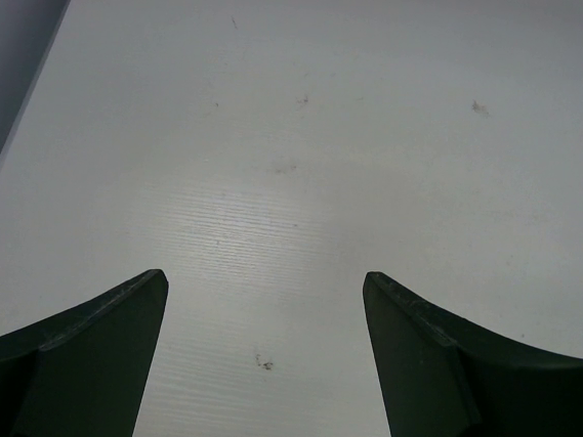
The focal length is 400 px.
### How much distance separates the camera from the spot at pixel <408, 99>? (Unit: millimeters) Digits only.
447

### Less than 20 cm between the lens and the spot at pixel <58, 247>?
no

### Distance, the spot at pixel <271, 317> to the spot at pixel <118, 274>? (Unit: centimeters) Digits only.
14.2

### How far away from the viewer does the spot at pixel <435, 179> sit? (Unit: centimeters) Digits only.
41.3

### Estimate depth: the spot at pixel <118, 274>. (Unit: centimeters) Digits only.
35.2

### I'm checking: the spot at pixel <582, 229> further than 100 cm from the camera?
no

